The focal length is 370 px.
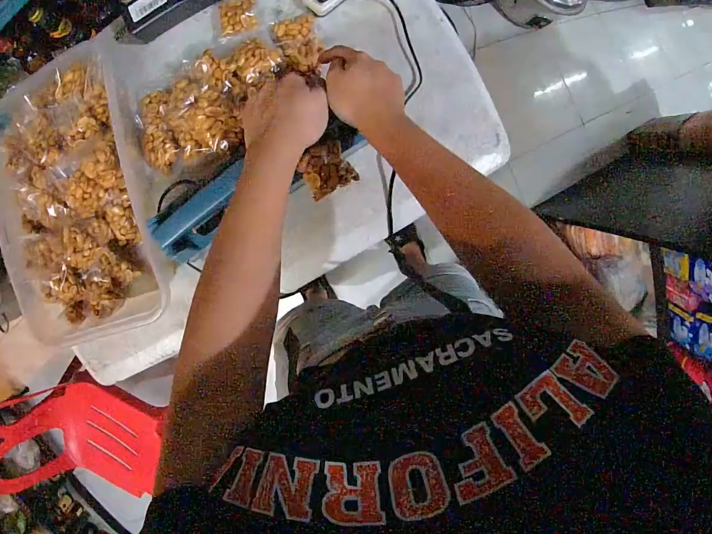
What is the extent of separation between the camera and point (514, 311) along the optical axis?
0.842 feet

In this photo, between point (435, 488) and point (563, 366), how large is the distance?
80 millimetres

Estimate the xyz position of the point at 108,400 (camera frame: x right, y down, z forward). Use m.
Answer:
(-0.733, 0.404, 0.881)

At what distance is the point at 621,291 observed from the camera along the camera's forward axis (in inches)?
35.42

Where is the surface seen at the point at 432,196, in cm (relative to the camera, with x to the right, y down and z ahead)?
(5.9, -5.4, 28.2)

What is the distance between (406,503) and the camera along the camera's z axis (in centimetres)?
13.8

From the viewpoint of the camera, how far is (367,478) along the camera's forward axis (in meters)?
0.148

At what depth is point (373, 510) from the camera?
0.138m

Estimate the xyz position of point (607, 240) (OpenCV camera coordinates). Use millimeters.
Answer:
(715, -73, 881)

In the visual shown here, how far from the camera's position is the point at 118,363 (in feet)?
1.545

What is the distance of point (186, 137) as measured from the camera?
15.38 inches

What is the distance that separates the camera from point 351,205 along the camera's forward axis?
0.455 m

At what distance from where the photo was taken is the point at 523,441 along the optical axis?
13.4 centimetres

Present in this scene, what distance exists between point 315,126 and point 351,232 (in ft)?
0.608
